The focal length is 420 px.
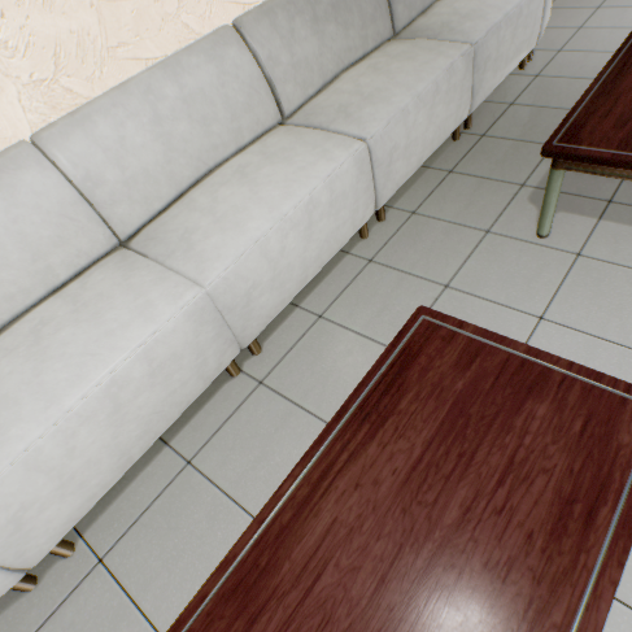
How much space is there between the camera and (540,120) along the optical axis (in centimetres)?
313

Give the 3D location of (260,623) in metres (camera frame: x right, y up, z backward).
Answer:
(-0.13, -0.74, -0.95)

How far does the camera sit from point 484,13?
3.01m

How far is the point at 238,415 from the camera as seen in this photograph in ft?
6.57

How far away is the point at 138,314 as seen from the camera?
5.58 ft

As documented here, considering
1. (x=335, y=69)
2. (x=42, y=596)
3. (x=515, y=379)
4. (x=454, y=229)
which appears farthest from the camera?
(x=335, y=69)

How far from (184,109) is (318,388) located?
152 centimetres

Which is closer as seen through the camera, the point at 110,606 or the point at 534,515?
the point at 534,515

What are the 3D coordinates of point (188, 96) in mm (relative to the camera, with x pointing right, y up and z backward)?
(-620, 1067, -2171)

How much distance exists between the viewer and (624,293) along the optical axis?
1.95m

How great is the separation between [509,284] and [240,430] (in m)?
1.56

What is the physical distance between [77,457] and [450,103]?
2881 mm

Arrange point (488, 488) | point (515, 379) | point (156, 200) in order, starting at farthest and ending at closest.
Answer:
point (156, 200) → point (515, 379) → point (488, 488)

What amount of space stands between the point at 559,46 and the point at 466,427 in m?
4.24

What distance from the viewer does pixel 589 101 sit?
214cm

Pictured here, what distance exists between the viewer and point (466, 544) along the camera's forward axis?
955mm

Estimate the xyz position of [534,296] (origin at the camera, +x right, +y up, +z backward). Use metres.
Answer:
(1.10, 0.09, -2.07)

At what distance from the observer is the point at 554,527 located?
935mm

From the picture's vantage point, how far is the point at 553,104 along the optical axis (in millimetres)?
3234

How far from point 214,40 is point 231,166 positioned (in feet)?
2.01

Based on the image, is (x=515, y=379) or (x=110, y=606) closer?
(x=515, y=379)

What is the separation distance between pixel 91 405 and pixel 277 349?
939 mm

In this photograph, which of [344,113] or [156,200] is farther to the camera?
[344,113]
